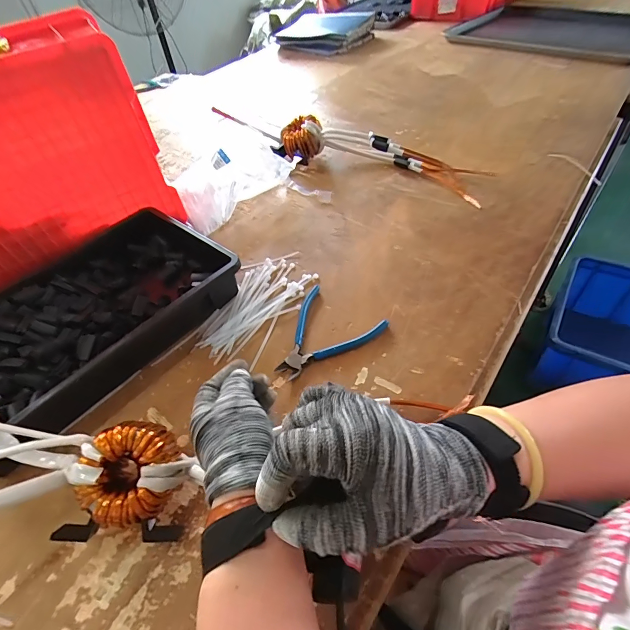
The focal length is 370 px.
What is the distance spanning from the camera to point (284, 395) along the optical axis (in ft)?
1.379

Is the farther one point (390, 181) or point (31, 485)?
point (390, 181)

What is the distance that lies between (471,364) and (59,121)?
23.79 inches

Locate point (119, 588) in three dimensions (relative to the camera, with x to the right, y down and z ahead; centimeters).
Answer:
(-16.8, 23.6, 31.5)

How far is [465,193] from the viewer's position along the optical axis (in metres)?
0.629

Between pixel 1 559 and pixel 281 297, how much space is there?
393 millimetres

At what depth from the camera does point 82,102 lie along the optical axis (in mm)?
480

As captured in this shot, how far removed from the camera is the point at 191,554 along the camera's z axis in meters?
0.327

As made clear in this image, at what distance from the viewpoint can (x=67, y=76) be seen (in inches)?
17.89

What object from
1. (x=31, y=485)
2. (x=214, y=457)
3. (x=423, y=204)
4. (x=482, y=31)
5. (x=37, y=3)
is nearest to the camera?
(x=214, y=457)

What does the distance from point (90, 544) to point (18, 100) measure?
509 mm

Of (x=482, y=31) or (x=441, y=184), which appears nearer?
(x=441, y=184)

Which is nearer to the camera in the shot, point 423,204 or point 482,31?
point 423,204

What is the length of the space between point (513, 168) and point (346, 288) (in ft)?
1.347

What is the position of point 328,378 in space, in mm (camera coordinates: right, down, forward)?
(16, 75, 430)

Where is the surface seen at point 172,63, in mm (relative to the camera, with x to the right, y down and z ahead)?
(-808, -1427, 2070)

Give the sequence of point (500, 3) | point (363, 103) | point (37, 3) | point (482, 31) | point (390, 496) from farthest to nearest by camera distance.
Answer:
1. point (37, 3)
2. point (500, 3)
3. point (482, 31)
4. point (363, 103)
5. point (390, 496)

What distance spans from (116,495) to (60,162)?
1.487 feet

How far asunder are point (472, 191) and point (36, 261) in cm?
72.8

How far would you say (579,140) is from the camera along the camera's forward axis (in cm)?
71.8

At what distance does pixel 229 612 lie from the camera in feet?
0.647

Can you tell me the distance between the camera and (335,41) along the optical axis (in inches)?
47.15

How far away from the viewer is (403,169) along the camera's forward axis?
2.312 ft
